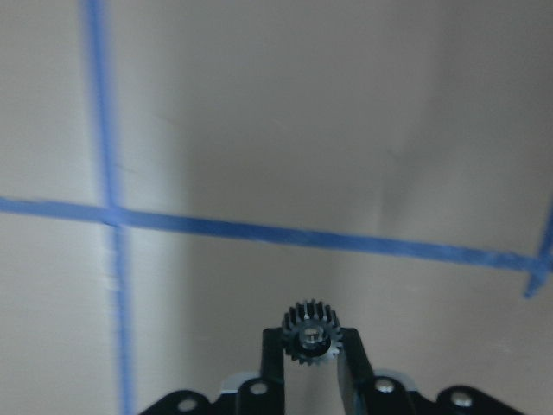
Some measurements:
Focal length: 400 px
Question: Taking 8.2 inches as the threshold, is the point at (123, 393) beyond it from the camera? (yes/no)
Answer: yes

Question: What's the camera depth reading for the point at (298, 132)?
Answer: around 9.3 inches

Question: Which sits further from the lens, the point at (423, 177) or the point at (242, 388)?
Answer: the point at (423, 177)

Question: Depth estimate for the point at (10, 243), please.
Answer: around 10.3 inches

Question: Guess how far the point at (308, 108) is from the lens.
Answer: around 9.1 inches

Question: Checking: how far is the point at (423, 177) from the point at (308, 108)?
Answer: around 3.2 inches

Question: depth of the point at (246, 105)
Answer: around 9.1 inches

